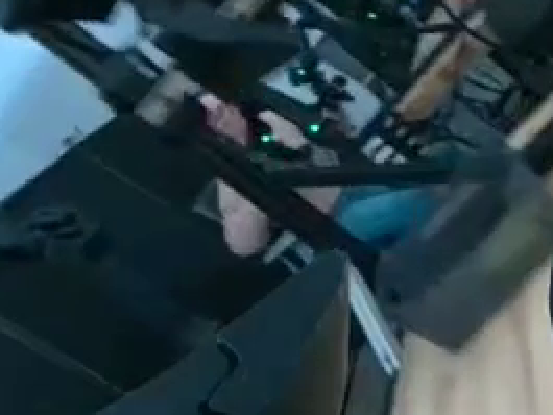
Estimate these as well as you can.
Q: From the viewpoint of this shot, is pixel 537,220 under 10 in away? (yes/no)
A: no
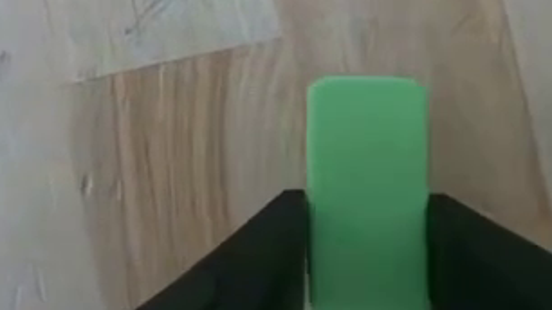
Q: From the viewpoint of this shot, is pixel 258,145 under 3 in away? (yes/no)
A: no
